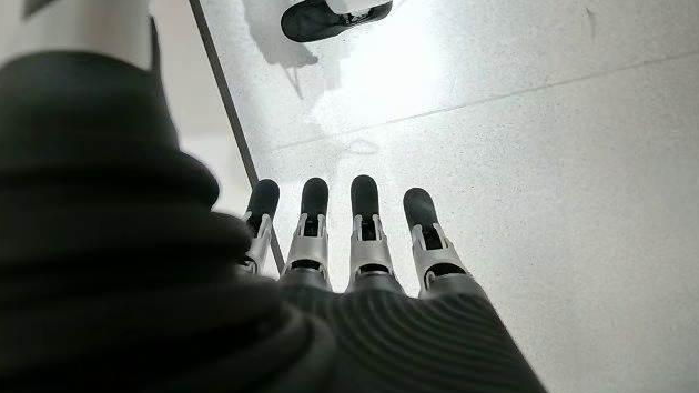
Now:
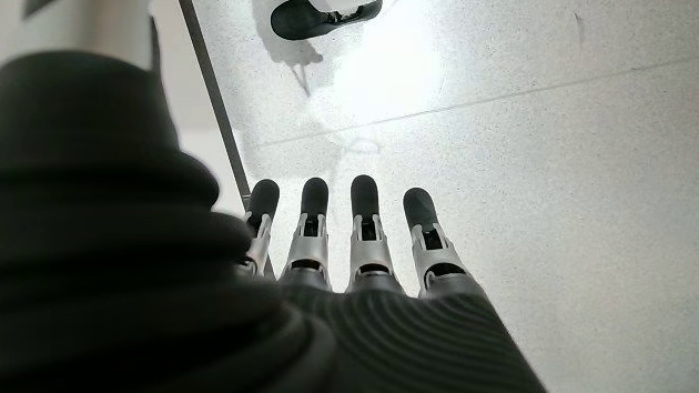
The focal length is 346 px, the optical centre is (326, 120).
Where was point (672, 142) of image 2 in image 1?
[686, 134]
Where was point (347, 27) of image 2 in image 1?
[358, 28]
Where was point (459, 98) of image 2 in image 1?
[472, 95]
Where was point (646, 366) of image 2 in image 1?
[663, 358]
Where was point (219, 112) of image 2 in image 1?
[231, 117]
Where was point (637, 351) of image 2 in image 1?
[654, 343]
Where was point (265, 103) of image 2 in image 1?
[277, 106]
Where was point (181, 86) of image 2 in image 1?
[196, 91]
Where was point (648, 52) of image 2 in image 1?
[660, 45]
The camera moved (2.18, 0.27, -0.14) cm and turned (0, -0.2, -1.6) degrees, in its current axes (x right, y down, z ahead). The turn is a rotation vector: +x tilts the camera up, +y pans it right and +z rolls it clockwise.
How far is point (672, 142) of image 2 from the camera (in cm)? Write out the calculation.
Same point in image 1: (686, 134)
Lens distortion: too large to triangulate
Depth by eye ≈ 53.7 cm
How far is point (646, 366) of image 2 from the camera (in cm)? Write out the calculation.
Same point in image 1: (663, 358)
Lens distortion: too large to triangulate
Depth by eye ≈ 61.5 cm
